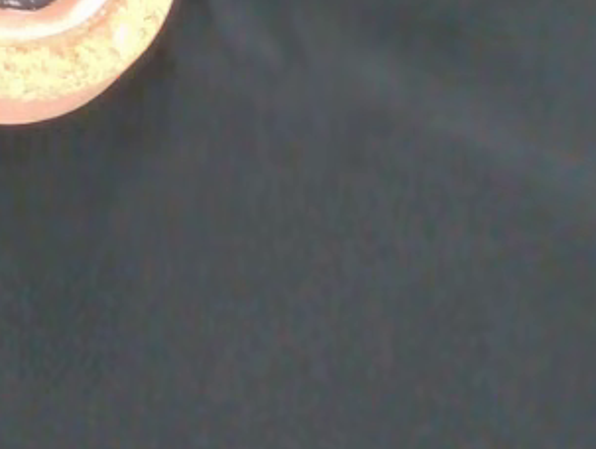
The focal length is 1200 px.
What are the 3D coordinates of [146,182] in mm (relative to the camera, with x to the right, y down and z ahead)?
(-40, -11, 312)

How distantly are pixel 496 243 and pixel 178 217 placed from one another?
96mm

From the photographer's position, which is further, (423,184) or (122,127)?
(423,184)

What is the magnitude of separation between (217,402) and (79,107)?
0.277ft

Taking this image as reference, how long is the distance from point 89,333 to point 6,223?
0.035 m

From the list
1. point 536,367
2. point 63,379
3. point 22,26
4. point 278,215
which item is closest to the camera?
point 22,26

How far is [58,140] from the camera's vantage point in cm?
30.4

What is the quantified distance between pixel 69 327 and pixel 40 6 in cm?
8.0

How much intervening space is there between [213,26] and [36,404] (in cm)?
11.1

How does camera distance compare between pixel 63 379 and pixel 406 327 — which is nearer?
pixel 63 379

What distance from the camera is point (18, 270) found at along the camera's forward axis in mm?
297

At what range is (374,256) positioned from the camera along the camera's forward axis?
1.097ft

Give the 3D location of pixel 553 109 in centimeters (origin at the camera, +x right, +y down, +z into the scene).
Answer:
(7.6, -3.4, 36.2)

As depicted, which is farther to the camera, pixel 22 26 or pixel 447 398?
pixel 447 398

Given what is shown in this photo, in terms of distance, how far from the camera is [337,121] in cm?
33.5

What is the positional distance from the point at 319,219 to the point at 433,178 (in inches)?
1.49

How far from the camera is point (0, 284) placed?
11.60 inches

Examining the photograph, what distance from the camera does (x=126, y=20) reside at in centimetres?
28.5

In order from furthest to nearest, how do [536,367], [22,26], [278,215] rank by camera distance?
[536,367]
[278,215]
[22,26]

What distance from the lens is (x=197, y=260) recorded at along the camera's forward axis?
31.4 centimetres

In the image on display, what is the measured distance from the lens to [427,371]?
13.24 inches

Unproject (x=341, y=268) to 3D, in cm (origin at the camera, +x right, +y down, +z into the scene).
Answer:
(1.2, 1.2, 33.0)

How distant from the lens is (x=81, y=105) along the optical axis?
0.307 metres
